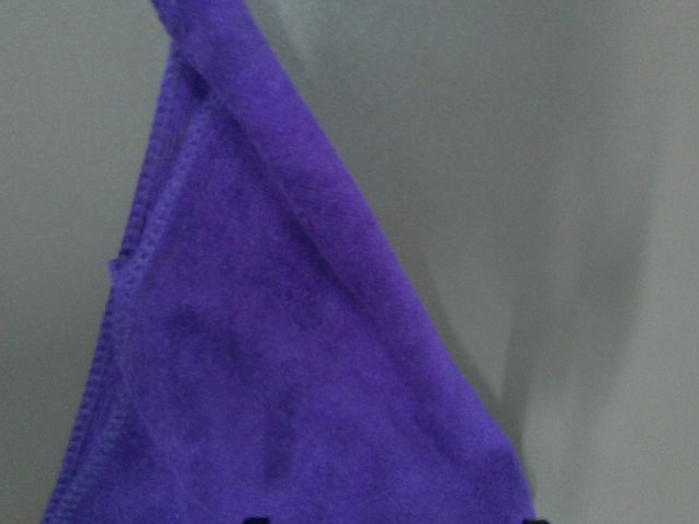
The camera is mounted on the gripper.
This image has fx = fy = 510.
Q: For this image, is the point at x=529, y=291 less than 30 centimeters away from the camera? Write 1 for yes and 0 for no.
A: 1
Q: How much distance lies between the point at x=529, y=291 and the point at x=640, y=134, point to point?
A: 6.2 centimeters.
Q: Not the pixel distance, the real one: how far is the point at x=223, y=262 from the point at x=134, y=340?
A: 3.5 centimeters.
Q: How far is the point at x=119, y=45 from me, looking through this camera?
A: 15.5 centimeters.
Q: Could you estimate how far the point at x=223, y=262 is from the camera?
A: 15.9 centimeters.
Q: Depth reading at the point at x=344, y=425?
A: 16.4 centimeters.
